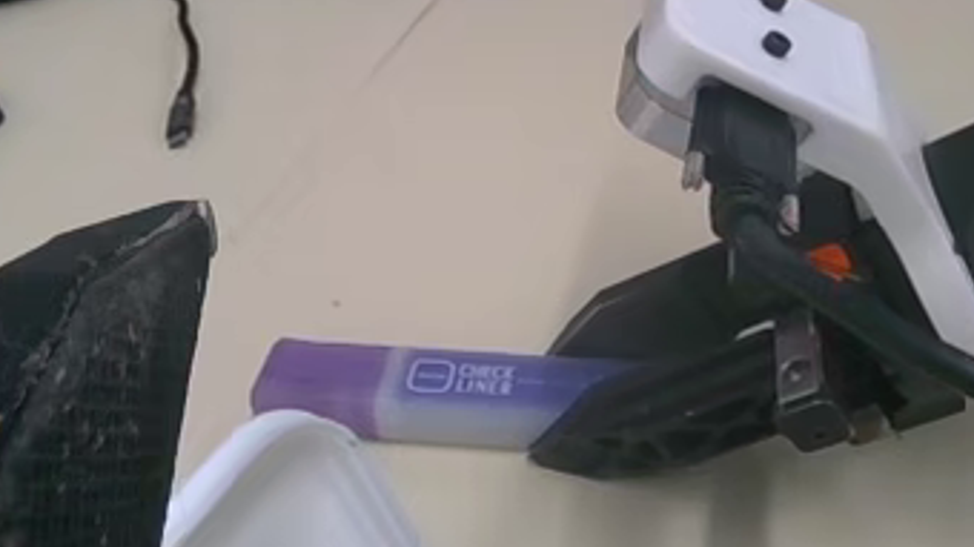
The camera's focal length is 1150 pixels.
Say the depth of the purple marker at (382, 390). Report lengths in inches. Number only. 11.5
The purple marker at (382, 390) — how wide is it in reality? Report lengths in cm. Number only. 2.4
